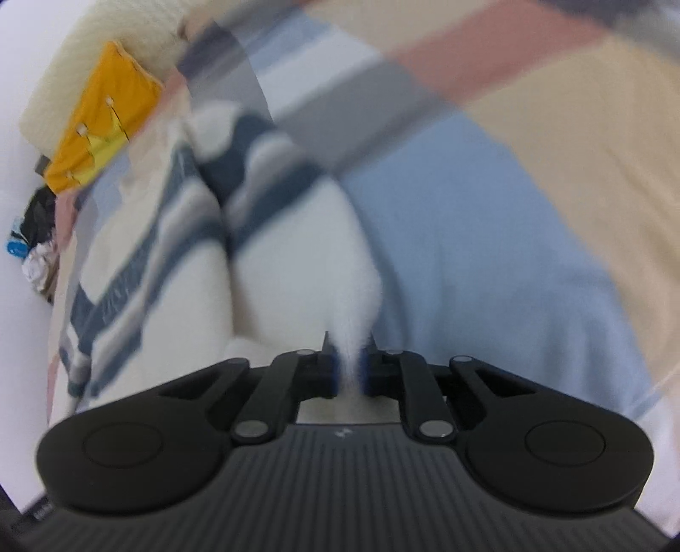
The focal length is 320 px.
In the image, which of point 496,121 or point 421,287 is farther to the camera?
point 496,121

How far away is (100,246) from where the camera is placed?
46.2 centimetres

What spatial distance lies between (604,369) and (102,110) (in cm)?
122.9

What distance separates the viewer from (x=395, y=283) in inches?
7.77

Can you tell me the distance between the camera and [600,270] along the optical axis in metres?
0.14

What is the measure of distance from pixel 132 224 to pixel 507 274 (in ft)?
1.71

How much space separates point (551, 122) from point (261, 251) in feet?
0.82

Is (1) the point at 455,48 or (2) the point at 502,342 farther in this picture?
(1) the point at 455,48

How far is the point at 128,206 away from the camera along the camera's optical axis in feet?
1.52

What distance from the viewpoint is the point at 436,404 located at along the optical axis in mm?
63

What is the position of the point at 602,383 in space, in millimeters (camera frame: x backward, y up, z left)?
(-116, -64, -135)

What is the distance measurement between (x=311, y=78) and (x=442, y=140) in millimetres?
244

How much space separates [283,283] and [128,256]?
13.37 inches

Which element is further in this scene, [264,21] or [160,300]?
[264,21]

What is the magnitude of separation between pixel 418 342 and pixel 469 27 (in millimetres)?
367

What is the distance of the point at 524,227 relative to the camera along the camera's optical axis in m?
0.17

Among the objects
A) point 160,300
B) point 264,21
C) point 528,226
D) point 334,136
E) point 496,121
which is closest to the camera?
point 528,226

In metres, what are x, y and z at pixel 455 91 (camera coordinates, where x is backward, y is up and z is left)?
(-0.250, 0.159, -0.102)

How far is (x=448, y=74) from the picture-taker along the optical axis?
265 mm

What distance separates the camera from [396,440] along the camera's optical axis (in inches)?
2.03

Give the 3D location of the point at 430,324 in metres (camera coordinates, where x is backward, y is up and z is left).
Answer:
(-0.176, -0.036, -0.049)

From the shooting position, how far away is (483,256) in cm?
18.0

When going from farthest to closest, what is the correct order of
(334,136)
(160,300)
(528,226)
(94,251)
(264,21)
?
(264,21) > (94,251) > (334,136) > (160,300) > (528,226)
